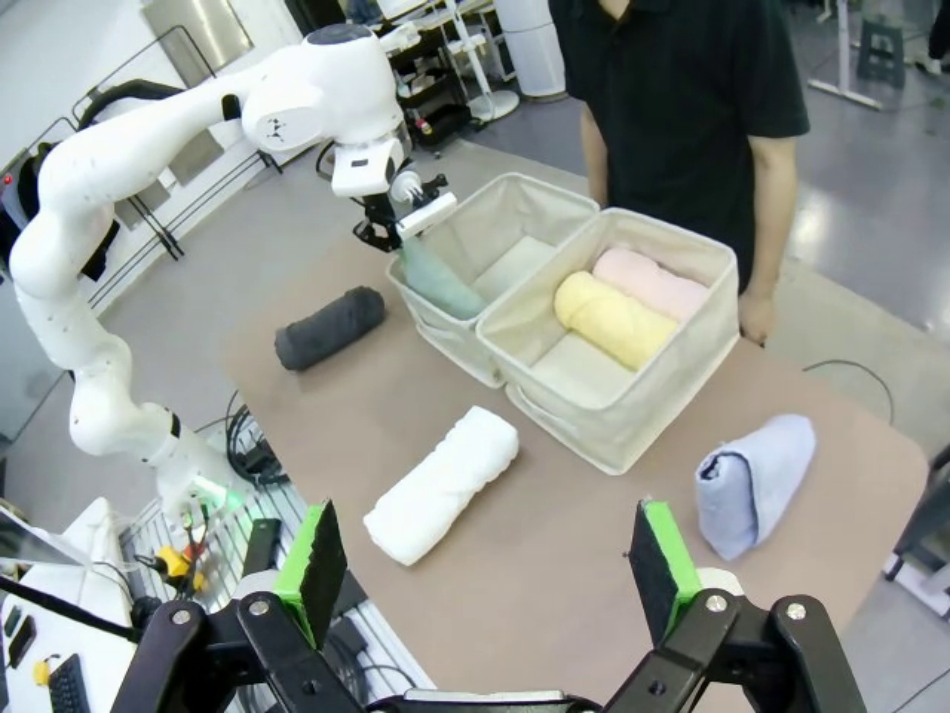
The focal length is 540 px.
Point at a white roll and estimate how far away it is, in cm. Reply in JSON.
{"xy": [413, 516], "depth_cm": 61.7}
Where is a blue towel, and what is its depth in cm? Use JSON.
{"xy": [750, 479], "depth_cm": 43.5}
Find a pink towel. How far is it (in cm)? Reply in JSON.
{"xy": [628, 271], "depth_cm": 71.9}
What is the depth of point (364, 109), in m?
0.53
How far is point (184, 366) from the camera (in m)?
2.76
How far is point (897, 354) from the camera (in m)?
1.43
